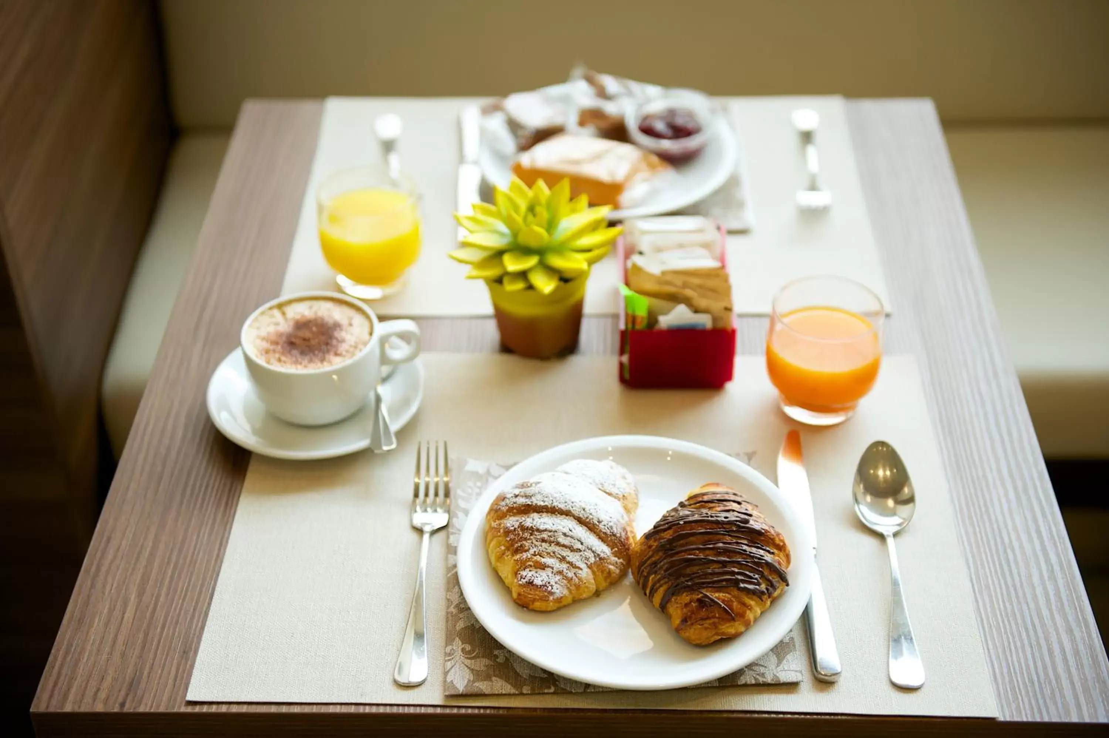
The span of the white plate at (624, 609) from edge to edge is 0.190 m.
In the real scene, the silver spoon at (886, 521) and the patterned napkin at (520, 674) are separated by 0.243 m, point to point.
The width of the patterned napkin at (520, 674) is 0.197 m.
